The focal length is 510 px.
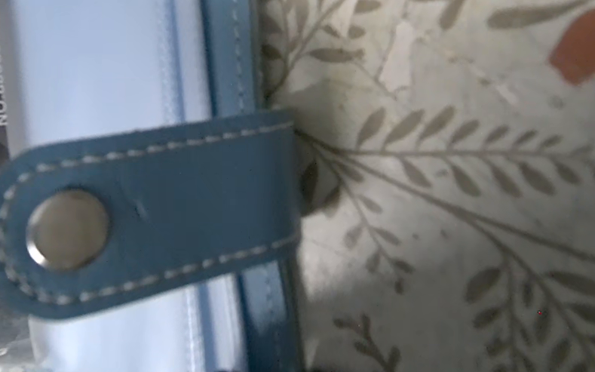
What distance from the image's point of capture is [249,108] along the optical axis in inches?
3.58

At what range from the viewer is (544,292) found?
0.260ft

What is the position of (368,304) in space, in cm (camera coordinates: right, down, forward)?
(1.2, 1.9, 9.3)

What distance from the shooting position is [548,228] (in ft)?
0.252

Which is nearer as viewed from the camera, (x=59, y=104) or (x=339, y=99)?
(x=339, y=99)

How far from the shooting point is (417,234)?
0.282 ft

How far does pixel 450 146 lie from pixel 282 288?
0.038 m

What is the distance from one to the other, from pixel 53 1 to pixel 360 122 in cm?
7.5

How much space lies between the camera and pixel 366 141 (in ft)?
0.283

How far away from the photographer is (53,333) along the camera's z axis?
0.425 feet

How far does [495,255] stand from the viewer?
81 mm

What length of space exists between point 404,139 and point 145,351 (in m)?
0.071

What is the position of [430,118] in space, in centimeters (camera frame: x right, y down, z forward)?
(2.1, -1.0, 8.1)

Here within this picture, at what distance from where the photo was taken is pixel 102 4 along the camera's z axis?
10.1cm

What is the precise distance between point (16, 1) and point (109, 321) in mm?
74
